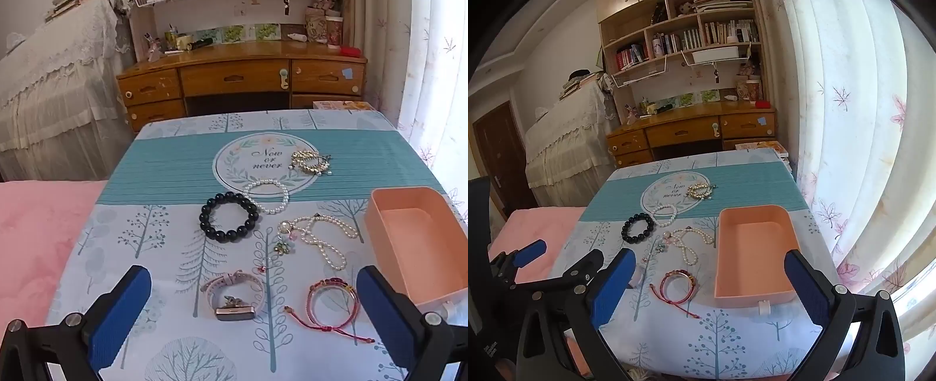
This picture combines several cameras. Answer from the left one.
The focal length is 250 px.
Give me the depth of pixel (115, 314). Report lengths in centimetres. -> 7.2 centimetres.
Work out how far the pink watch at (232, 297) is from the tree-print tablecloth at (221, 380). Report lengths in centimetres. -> 9.6 centimetres.
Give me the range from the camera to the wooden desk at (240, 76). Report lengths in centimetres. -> 99.0 centimetres.
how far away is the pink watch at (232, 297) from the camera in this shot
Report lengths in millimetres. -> 255 millimetres.
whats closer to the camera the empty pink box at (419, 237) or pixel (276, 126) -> The empty pink box at (419, 237).
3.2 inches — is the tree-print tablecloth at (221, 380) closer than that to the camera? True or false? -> False.
